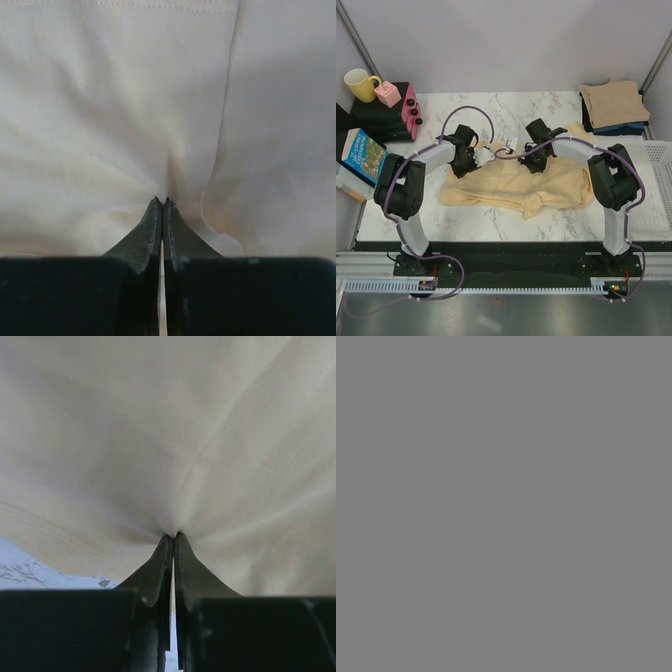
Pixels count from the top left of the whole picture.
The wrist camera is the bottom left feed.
the cream t-shirt at (x=230, y=441) camera range: 11.5 centimeters
camera range gap the point at (x=142, y=522) over the point at (x=92, y=394): 3.7 centimeters
sensor-to-point at (x=94, y=349) distance: 10.2 centimeters
Distance (the cream t-shirt at (x=230, y=441), the point at (x=129, y=414)): 4.4 centimeters
the point at (x=144, y=368) compared to the point at (x=317, y=541), nearer: the point at (x=144, y=368)
measured distance the point at (x=92, y=394) to the point at (x=142, y=522): 6.8 centimeters
camera-to-point at (x=129, y=414) distance: 11.5 centimeters
